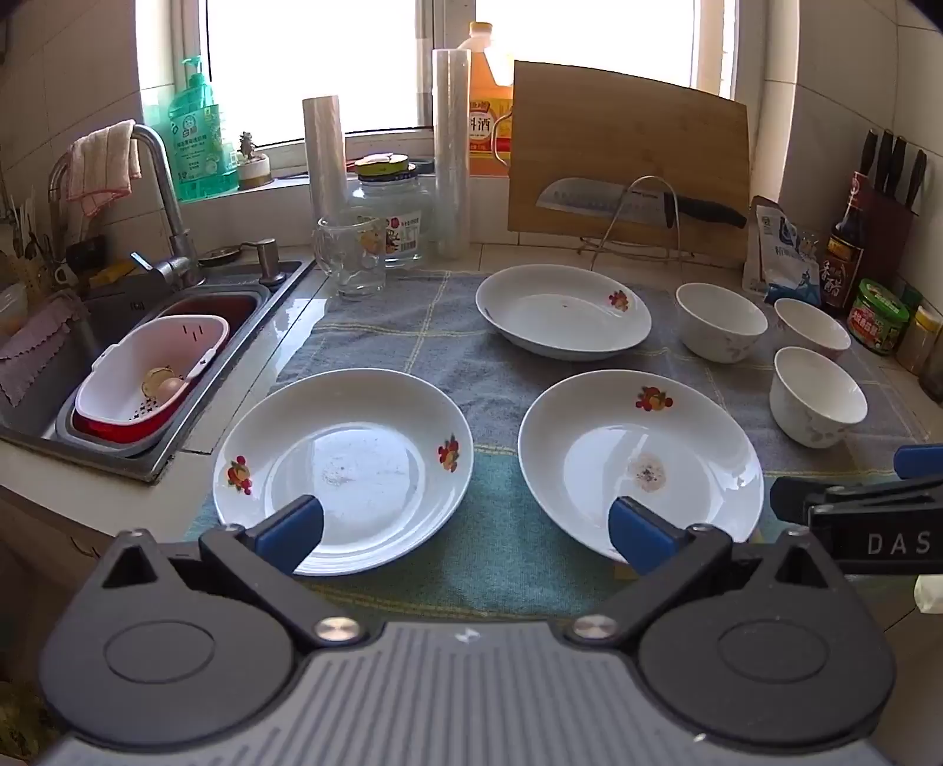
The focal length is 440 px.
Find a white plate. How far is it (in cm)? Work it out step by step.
Location: (558, 312)
Edges: (475, 298), (651, 327)
Apparent size = sqrt((651 - 475)^2 + (327 - 298)^2) = 178 px
Physical size ≈ 18.0 cm
Distance from the camera = focal length * physical size / apparent size = 440 * 18.0 / 178 = 44.5 cm
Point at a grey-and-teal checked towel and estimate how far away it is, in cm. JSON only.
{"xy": [499, 560], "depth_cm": 25.1}
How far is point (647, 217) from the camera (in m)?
0.51
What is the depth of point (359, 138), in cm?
65.5
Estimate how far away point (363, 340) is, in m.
0.44
